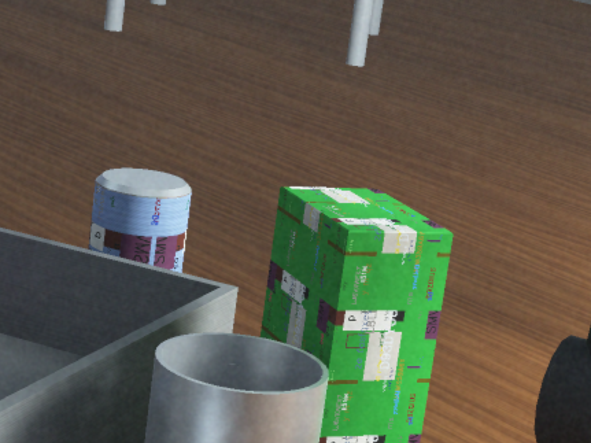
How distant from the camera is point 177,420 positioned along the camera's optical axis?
2.766ft

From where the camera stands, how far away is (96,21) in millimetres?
2686

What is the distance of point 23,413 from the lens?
0.864 metres

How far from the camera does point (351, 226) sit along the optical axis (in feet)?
2.987

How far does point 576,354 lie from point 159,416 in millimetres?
213

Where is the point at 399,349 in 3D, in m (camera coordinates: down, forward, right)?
(0.070, 0.935, 0.057)

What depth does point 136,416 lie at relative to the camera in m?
0.997

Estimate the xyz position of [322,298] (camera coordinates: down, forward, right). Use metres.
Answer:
(0.042, 0.928, 0.015)

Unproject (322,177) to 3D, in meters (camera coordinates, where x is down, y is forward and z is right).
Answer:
(-0.047, 1.800, 0.029)

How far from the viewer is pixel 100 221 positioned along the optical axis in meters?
1.145

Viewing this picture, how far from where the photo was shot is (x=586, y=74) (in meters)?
2.812

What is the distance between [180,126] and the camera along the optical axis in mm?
1961

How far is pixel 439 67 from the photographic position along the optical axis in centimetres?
267.5
